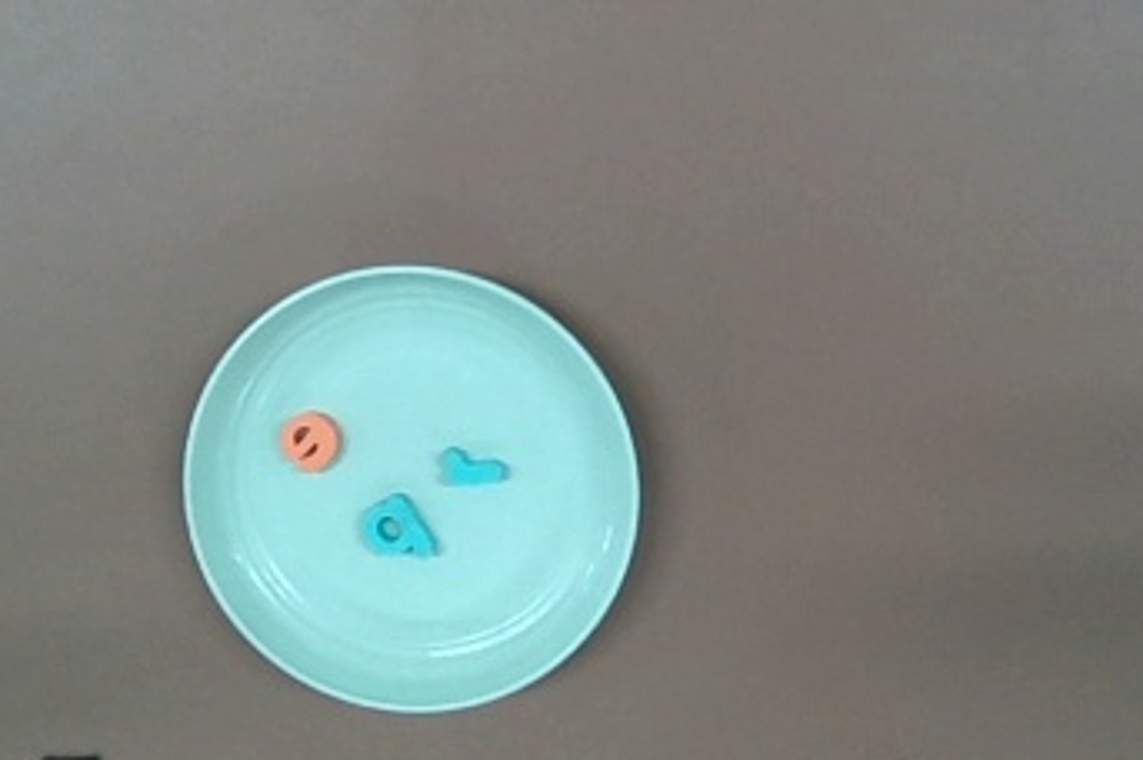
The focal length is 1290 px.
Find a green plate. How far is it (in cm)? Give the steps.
Position in the image: (431, 361)
Endpoints: (184, 490), (638, 490)
Span in the image = 638 - 184 = 454 px
Real span ≈ 19.9 cm
Depth = focal length * real span / span in the image = 1290 * 19.9 / 454 = 56.5 cm
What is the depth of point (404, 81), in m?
0.563
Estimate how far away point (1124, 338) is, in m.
0.564
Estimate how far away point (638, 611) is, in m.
0.589
